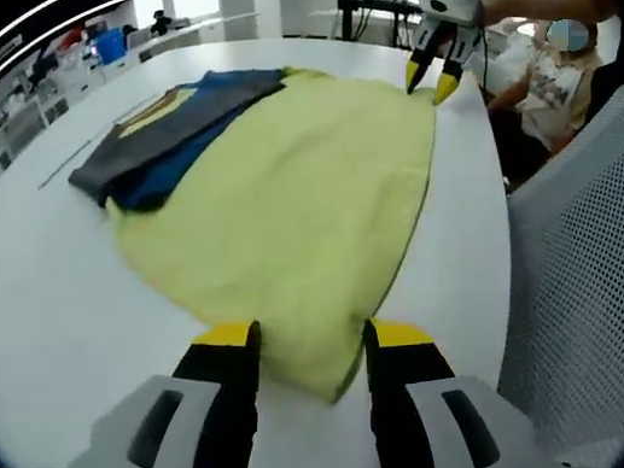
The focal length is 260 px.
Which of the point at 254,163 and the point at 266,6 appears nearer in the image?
the point at 254,163

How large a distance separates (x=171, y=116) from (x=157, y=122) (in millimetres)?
22

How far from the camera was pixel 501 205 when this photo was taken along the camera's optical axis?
17.5 cm

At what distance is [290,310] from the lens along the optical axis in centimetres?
13.1

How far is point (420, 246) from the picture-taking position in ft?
0.508

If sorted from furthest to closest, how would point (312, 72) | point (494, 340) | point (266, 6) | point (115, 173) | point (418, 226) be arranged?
1. point (266, 6)
2. point (312, 72)
3. point (115, 173)
4. point (418, 226)
5. point (494, 340)

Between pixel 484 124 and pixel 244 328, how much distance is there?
0.348 metres

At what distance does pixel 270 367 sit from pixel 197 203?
0.427 feet

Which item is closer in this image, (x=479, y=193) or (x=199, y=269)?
(x=199, y=269)

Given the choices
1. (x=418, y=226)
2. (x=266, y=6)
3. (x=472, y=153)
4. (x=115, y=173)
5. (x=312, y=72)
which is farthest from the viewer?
(x=266, y=6)

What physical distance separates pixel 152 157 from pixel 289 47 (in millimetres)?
494

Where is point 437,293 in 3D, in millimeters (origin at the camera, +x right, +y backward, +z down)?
(73, -135, 36)

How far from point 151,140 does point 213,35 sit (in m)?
3.059

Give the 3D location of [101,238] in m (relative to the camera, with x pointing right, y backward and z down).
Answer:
(-0.177, -0.163, 0.008)

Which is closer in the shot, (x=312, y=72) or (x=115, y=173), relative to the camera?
(x=115, y=173)

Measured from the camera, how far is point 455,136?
0.765 ft

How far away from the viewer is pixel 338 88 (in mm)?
304

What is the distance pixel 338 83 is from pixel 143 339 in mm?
366

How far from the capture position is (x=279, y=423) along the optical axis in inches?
3.80

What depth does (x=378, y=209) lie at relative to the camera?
172mm

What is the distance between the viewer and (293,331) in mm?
124

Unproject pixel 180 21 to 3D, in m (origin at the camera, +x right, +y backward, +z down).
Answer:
(-2.140, -2.612, -3.347)

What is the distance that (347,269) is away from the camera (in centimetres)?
14.5
